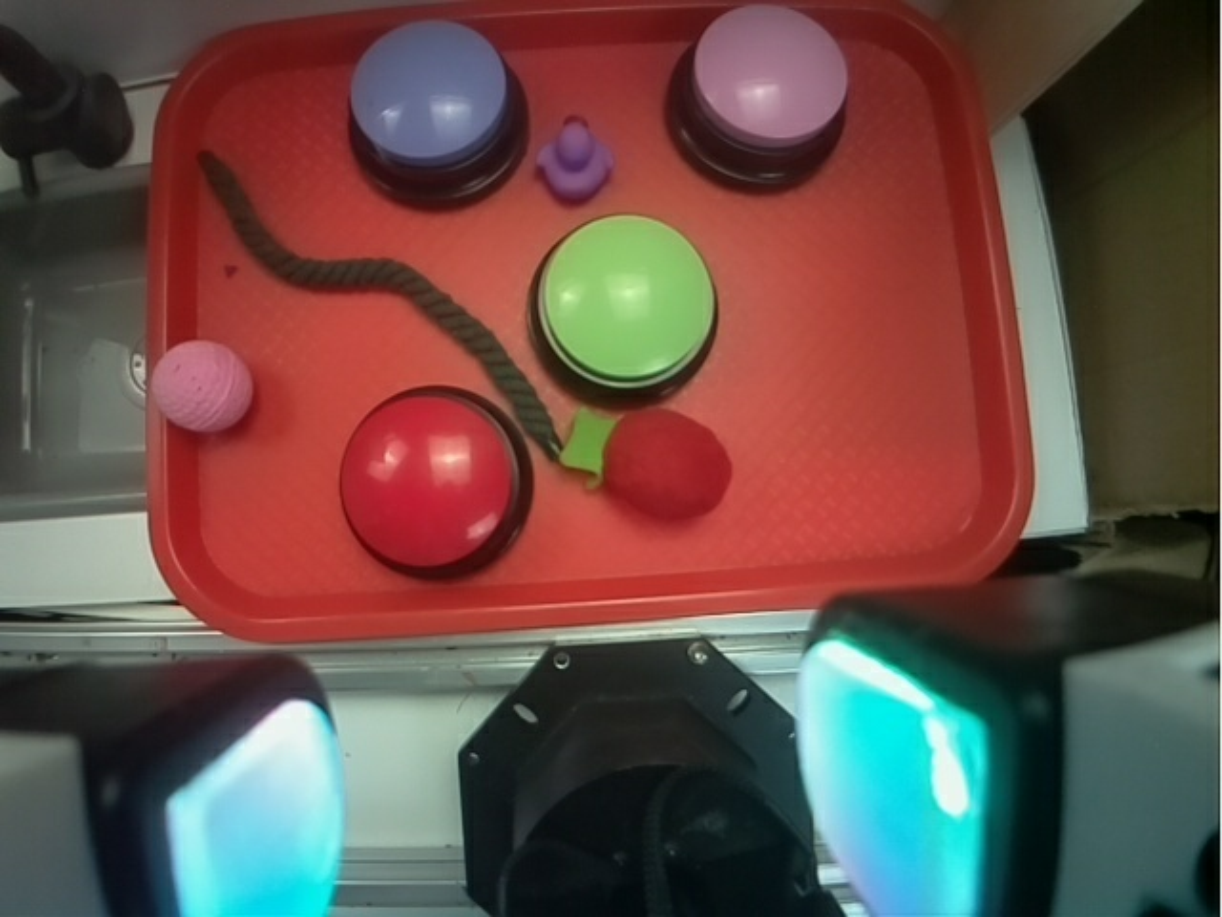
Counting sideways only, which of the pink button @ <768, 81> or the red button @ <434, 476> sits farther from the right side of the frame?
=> the red button
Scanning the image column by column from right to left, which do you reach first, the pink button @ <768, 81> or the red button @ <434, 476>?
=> the pink button
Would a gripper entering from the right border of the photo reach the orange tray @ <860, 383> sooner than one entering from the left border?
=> yes
